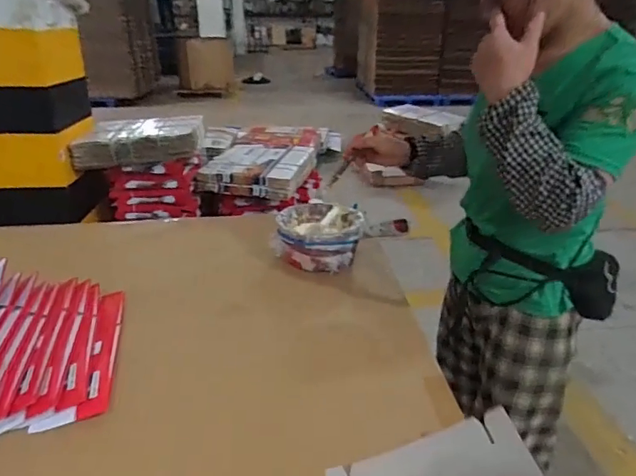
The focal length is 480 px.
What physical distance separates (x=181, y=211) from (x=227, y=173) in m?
0.270

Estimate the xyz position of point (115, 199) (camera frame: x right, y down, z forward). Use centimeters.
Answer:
(-85.0, -16.3, 202.2)

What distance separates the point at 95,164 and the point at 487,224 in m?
1.632

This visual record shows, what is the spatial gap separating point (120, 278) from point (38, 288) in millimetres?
165

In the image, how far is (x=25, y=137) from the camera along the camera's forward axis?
1.843 meters

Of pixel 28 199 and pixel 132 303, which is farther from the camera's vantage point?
pixel 28 199

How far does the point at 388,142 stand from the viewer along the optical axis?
1.026 metres

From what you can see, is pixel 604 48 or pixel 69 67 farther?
pixel 69 67

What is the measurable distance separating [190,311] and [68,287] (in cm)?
23.1

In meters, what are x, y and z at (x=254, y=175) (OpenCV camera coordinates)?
(-0.279, -0.272, 2.100)

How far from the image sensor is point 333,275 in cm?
101.4

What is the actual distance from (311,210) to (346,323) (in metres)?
0.360

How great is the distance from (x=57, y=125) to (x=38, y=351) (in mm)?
1414

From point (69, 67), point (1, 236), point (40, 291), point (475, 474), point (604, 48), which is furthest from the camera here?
point (69, 67)

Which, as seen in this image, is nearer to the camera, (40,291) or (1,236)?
(40,291)

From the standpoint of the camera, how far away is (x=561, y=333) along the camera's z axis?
87.9 cm

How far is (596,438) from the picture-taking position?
151.2 cm

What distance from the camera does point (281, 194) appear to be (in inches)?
81.21

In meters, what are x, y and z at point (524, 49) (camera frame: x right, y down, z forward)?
(0.293, -0.268, 0.682)

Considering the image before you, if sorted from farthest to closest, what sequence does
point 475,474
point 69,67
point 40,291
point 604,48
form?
point 69,67, point 40,291, point 604,48, point 475,474

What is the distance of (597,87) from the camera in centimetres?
68.8

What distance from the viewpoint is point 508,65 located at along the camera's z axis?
690 millimetres

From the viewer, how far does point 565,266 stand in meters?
0.856
